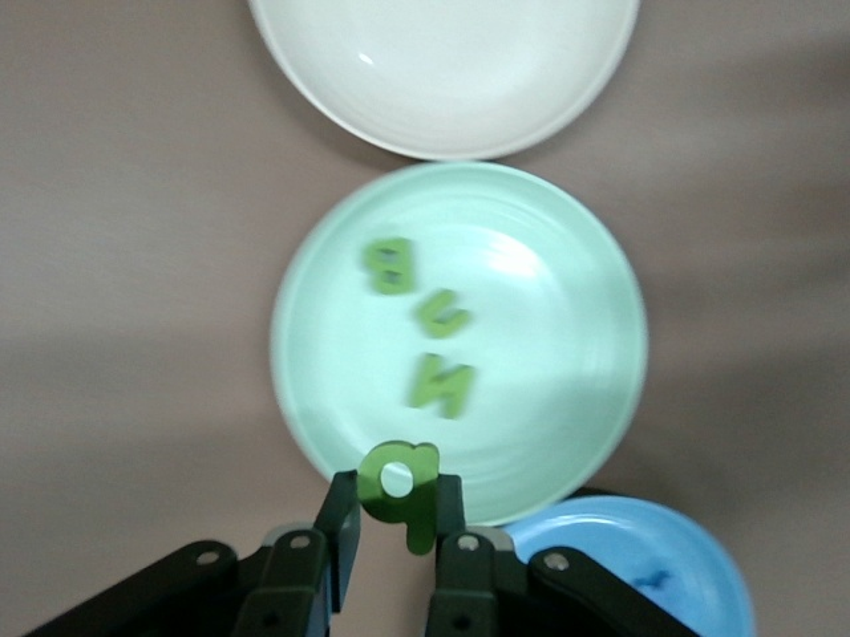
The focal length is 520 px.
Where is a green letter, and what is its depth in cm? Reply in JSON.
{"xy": [434, 384], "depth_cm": 29.4}
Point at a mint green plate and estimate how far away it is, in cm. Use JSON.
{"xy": [458, 311], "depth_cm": 29.2}
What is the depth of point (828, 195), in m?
0.310
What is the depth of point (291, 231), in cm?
28.8
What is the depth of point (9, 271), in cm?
27.9
